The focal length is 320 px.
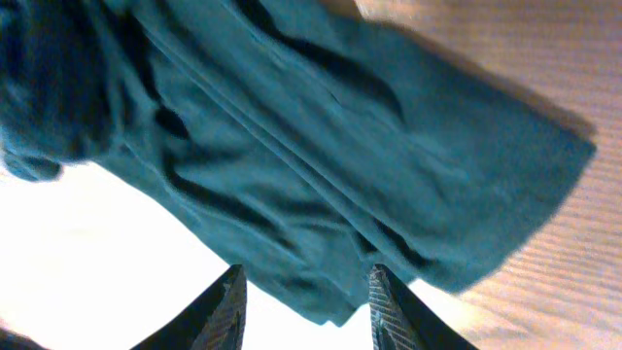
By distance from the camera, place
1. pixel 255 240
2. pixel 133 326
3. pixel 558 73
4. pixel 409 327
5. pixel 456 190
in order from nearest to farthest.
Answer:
pixel 409 327 → pixel 558 73 → pixel 456 190 → pixel 255 240 → pixel 133 326

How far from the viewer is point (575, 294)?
0.166 metres

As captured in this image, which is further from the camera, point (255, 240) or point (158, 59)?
point (255, 240)

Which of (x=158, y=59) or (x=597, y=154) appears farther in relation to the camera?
(x=158, y=59)

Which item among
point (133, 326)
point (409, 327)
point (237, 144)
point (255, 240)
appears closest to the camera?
point (409, 327)

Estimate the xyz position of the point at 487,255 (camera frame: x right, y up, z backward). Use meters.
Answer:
(0.094, -0.043, -0.164)

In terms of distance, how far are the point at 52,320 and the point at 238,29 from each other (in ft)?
1.149

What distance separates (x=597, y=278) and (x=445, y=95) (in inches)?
4.95

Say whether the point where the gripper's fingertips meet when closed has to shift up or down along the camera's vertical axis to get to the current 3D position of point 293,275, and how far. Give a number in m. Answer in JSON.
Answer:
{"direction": "down", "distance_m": 0.030}

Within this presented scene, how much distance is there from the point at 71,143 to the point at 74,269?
151mm

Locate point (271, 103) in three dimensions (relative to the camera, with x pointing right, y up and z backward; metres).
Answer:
(-0.018, 0.035, -0.157)

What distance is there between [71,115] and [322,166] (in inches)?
5.32

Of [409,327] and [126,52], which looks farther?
[126,52]

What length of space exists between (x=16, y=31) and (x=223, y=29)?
0.102m

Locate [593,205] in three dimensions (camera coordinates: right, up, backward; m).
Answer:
(0.131, -0.015, -0.144)

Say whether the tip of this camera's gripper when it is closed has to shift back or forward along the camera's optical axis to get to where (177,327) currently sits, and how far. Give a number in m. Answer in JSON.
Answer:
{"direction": "back", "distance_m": 0.035}

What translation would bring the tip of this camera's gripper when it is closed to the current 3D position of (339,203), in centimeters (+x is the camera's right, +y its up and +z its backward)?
(1.7, 1.9, -6.9)

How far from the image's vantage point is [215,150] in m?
0.176

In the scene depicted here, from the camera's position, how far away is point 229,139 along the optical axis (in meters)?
0.171

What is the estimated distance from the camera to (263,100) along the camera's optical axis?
0.157m

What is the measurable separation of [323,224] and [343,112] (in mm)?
62

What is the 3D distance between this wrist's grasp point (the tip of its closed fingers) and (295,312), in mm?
141

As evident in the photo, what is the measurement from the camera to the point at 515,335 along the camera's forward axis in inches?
7.40

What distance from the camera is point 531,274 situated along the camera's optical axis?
0.167 metres

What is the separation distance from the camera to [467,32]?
4.93 inches

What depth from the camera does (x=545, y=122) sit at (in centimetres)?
13.2

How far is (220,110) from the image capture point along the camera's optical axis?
0.164m
